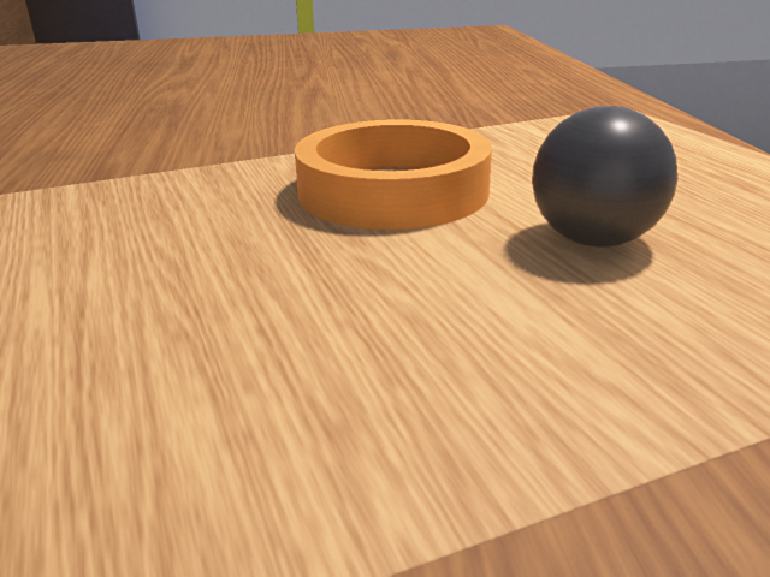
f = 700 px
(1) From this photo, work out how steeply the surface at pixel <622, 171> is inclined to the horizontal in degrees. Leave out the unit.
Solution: 64
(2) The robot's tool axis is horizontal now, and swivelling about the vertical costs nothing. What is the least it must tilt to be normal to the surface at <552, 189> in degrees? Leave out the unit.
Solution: 1
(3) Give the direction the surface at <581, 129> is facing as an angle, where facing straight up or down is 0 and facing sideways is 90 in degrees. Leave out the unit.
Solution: 36
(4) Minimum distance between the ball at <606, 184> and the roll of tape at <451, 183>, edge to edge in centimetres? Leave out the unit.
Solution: 3.0
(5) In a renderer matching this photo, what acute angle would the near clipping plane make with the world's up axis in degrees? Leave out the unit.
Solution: 29
